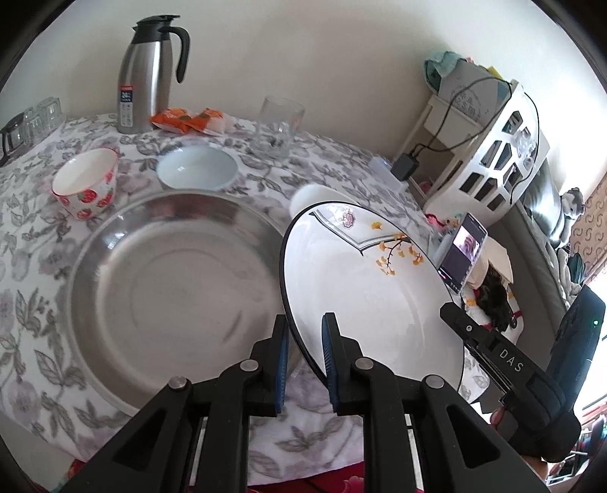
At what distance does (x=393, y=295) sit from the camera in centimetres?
20.0

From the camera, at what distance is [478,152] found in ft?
1.24

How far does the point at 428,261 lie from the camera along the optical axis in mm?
211

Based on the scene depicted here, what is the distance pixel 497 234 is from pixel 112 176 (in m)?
1.02

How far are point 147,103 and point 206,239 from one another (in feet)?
1.22

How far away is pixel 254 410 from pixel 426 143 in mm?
823

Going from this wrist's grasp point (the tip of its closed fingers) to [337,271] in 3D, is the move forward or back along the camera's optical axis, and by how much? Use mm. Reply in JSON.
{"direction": "forward", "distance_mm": 51}

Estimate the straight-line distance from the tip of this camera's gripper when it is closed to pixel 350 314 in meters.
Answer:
0.06

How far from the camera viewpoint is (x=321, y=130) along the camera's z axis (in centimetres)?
59.9

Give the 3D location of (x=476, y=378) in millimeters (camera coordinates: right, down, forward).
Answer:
(307, 208, 286)

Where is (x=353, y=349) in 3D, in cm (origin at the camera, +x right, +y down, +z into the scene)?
(2.1, 3.7, 8.9)

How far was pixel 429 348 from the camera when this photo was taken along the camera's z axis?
0.17m

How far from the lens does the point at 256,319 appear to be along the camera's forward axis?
0.690 feet

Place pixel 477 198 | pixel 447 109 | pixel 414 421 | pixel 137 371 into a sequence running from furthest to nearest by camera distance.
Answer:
pixel 477 198 > pixel 447 109 > pixel 137 371 > pixel 414 421

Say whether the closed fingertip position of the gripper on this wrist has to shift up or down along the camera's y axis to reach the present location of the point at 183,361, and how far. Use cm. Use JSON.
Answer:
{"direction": "down", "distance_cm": 5.0}

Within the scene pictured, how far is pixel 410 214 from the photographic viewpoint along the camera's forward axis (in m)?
0.49

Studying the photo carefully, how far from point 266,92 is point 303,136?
0.526ft

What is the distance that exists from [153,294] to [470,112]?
29.47 inches

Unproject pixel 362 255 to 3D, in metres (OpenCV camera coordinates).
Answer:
(0.053, -0.005, 0.202)

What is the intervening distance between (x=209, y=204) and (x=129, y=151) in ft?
0.90

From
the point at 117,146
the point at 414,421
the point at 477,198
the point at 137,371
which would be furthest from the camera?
the point at 477,198

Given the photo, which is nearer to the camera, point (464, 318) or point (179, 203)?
point (464, 318)

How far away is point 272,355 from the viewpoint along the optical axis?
8.5cm

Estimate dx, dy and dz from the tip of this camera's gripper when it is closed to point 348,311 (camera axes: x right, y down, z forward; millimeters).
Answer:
(35, 4, 41)

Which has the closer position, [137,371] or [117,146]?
[137,371]

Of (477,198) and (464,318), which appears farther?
(477,198)

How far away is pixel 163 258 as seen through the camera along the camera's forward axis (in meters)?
0.21
